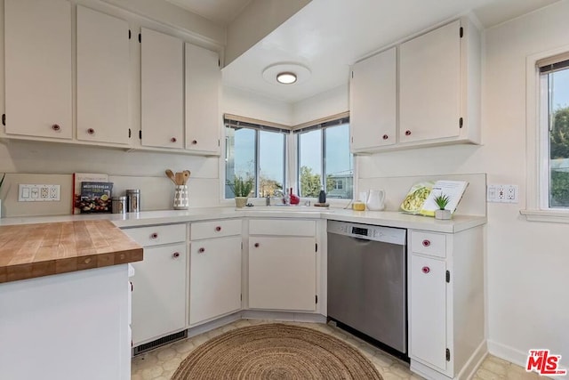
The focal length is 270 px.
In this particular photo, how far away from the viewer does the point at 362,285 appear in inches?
76.2

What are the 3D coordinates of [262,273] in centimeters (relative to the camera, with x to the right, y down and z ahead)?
(-18, 70, 229)

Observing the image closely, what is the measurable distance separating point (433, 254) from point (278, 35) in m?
1.78

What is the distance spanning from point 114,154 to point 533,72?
3028 millimetres

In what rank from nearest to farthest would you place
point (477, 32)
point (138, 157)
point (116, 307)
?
point (116, 307) → point (477, 32) → point (138, 157)

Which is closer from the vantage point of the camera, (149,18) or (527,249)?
(527,249)

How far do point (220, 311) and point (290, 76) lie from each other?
6.99 ft

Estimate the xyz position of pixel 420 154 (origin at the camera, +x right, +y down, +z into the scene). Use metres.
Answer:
(1.13, -0.29, 2.24)

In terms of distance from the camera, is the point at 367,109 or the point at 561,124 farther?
the point at 367,109

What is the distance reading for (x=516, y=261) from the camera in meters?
1.80

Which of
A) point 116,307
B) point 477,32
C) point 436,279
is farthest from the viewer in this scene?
point 477,32

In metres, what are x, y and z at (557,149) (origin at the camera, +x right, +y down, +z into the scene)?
(1.73, -0.26, 1.71)

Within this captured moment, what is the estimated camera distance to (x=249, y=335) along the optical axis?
2.08 m

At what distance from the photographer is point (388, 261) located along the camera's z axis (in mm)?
1771

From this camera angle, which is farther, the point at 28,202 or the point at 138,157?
the point at 138,157

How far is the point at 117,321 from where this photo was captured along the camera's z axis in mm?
843

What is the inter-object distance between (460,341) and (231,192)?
226 cm

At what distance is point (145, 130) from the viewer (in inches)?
82.0

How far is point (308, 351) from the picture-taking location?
1.87m

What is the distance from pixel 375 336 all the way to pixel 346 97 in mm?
2182

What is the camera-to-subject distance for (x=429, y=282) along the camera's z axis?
1593mm

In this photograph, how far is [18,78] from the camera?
1623 mm

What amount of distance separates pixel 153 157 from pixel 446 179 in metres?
2.40
